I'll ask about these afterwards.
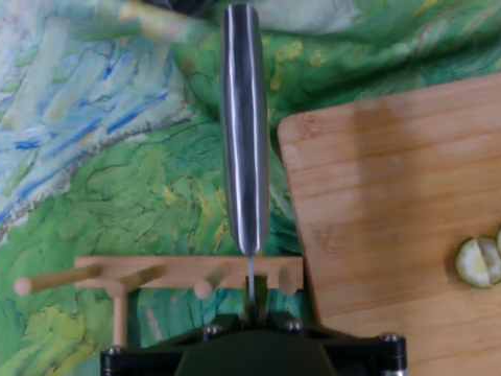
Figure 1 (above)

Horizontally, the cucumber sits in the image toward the right.
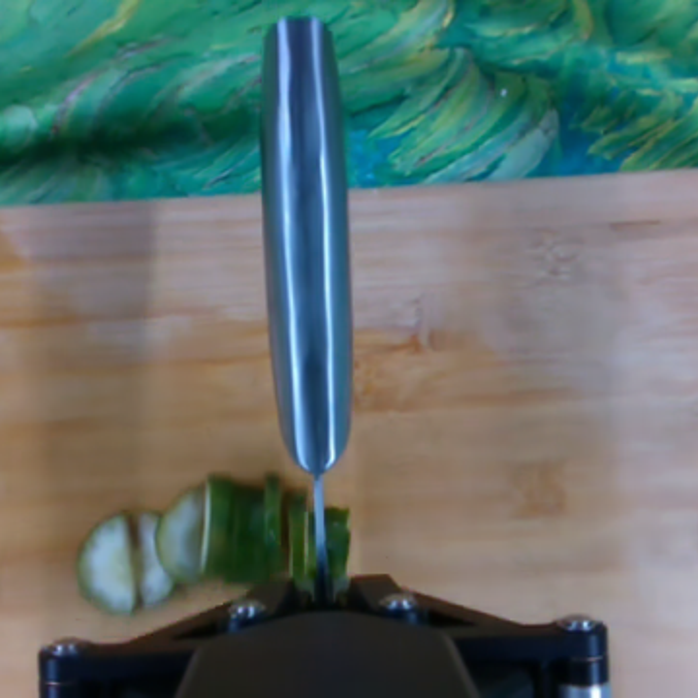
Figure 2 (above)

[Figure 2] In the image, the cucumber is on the left.
